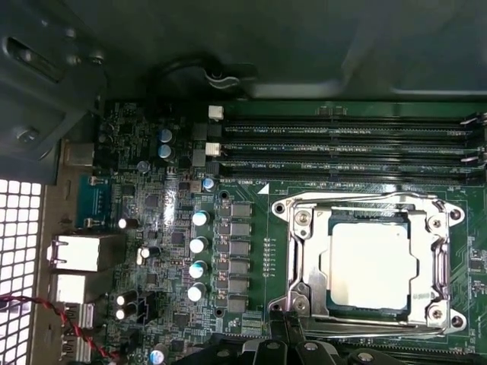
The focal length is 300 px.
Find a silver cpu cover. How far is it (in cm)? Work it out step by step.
Position in the image: (369, 254)
Edges: (288, 264), (448, 264)
Apparent size = 448 - 288 = 160 px
Physical size: about 8.3 cm
Distance = focal length * physical size / apparent size = 300 * 8.3 / 160 = 15.6 cm
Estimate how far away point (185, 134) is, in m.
0.181
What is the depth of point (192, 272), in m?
0.165
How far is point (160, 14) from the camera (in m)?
0.109
